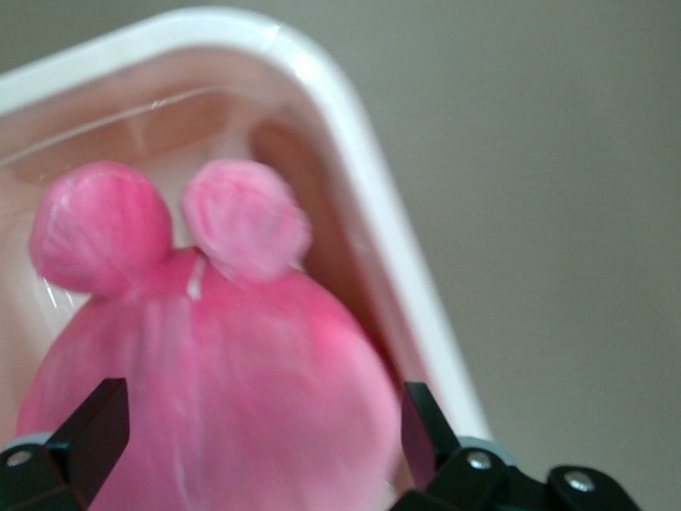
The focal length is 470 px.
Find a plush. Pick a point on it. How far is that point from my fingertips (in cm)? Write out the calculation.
Where the fingertips would meet: at (270, 393), depth ≈ 16.4 cm
Plush: at (264, 407), depth ≈ 17.5 cm
Forward = object depth - fingertip depth = 17.5 - 16.4 = 1.1 cm
Right of the fingertips ≈ -0.3 cm
Down from the fingertips ≈ 1.0 cm
Straight-line distance = sqrt(forward^2 + right^2 + down^2) = sqrt(1.1^2 + (-0.3)^2 + 1.0^2) = 1.5 cm
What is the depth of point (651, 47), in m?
0.332
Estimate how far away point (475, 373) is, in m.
0.333
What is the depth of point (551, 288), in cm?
33.4
